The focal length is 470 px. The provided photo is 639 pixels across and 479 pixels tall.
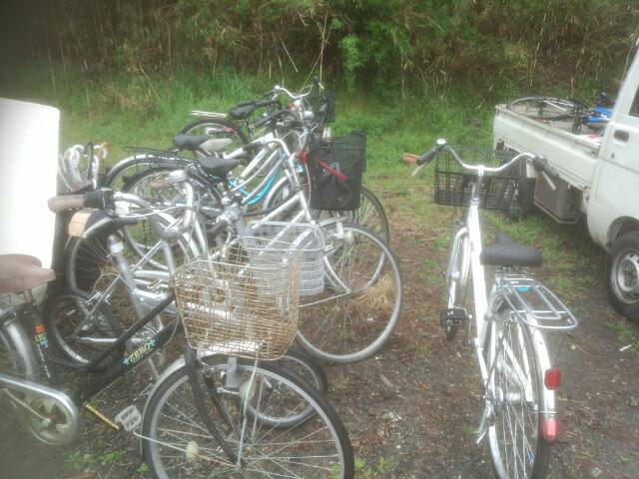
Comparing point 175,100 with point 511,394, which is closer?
point 511,394

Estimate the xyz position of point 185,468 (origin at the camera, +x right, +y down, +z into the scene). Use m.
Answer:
(-0.67, 1.14, 2.34)

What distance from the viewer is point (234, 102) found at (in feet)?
25.5

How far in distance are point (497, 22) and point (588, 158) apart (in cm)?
564

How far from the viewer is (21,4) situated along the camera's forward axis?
4141 mm

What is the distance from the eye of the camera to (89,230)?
2201 mm

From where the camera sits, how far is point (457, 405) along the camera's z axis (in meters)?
2.76

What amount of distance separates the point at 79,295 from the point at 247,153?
1807mm

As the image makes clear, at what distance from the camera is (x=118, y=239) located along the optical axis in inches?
94.0

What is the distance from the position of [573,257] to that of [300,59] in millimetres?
5848

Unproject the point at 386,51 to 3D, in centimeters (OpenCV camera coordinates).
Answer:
(111, -310, 777)

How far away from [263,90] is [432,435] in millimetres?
6816

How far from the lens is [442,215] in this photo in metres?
5.26

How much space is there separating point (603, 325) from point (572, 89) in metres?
6.48

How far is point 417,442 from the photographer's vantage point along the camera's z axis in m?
2.52

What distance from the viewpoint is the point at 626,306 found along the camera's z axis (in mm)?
3492

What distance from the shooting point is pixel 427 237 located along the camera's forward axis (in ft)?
15.7

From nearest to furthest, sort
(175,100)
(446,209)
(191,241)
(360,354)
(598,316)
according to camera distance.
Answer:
(191,241)
(360,354)
(598,316)
(446,209)
(175,100)

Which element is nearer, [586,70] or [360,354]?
[360,354]

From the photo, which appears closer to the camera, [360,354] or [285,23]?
[360,354]

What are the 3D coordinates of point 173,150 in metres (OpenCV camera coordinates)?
(-1.39, -0.85, 4.47)

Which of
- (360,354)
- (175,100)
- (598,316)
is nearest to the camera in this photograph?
(360,354)

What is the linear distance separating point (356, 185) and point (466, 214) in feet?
2.46
